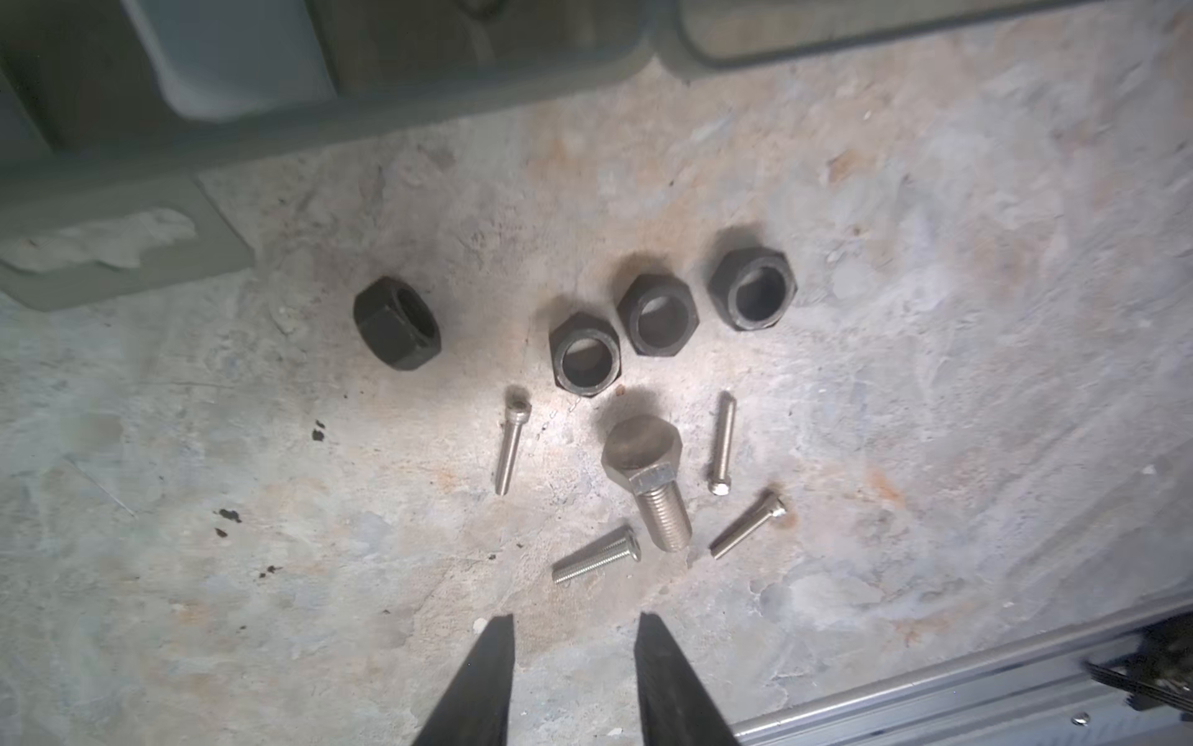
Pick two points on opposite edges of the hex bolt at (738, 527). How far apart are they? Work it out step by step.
Real size ≈ 3.5 cm
Opposite edges: (710, 547), (780, 500)
Size in the image = √((780 - 710)² + (547 - 500)²) = 84 px
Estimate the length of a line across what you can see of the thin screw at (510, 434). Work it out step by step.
Real size ≈ 3.3 cm
Opposite edges: (495, 488), (521, 400)
Size in the image = √((521 - 495)² + (488 - 400)²) = 92 px
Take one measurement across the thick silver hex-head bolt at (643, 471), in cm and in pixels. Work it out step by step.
Real size ≈ 4.6 cm
Opposite edges: (638, 416), (651, 538)
Size in the image = √((651 - 638)² + (538 - 416)²) = 123 px
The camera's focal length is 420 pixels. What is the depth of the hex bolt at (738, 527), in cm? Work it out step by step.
Distance from the camera = focal length · real size / size in the image = 420 · 3.5 / 84 = 17.5 cm
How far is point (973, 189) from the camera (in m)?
0.127
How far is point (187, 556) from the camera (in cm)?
14.9
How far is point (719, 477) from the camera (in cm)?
15.6
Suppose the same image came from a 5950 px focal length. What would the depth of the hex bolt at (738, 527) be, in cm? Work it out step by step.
Distance from the camera = focal length · real size / size in the image = 5950 · 3.5 / 84 = 247.9 cm
